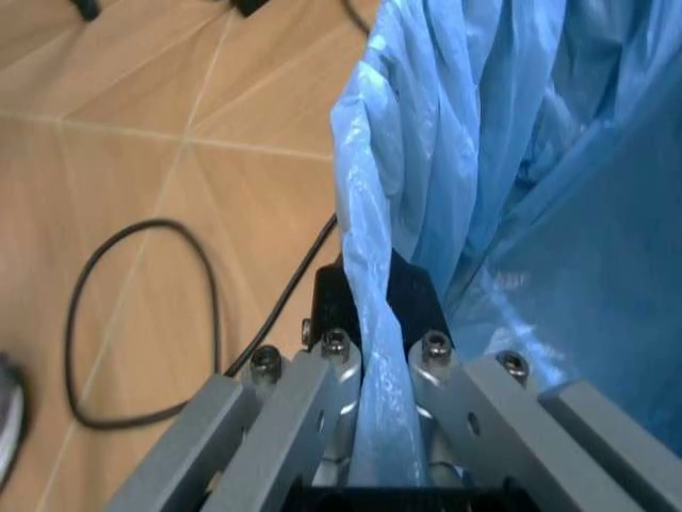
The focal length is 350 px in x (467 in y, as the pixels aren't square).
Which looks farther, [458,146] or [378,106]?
[458,146]

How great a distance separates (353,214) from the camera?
0.339 ft

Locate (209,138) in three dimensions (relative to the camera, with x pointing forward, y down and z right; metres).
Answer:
(0.401, -0.106, -0.152)

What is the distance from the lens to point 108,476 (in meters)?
0.294

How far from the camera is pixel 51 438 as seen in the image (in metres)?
0.309

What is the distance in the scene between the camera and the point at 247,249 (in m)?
0.348

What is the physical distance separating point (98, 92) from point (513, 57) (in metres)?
0.505

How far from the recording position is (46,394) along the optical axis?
323 mm

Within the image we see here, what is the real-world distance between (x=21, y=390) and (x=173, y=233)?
6.83 inches

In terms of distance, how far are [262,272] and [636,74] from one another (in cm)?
28.7

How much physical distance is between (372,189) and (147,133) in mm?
406

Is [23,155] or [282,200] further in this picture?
[23,155]

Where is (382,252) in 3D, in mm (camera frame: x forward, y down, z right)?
(102, -2, 12)

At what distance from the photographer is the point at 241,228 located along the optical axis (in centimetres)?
35.6

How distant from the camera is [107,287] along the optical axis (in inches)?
13.86

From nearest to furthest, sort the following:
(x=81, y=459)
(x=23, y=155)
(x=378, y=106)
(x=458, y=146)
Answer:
1. (x=378, y=106)
2. (x=458, y=146)
3. (x=81, y=459)
4. (x=23, y=155)

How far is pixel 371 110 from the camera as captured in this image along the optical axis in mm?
117

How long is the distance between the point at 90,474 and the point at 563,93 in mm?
404

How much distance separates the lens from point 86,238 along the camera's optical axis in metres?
0.376

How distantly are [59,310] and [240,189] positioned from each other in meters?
0.206

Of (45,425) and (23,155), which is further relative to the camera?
(23,155)

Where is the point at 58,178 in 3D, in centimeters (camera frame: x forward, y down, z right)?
(40.9, -7.3, -33.8)

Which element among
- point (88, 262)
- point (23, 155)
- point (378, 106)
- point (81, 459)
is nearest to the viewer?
point (378, 106)
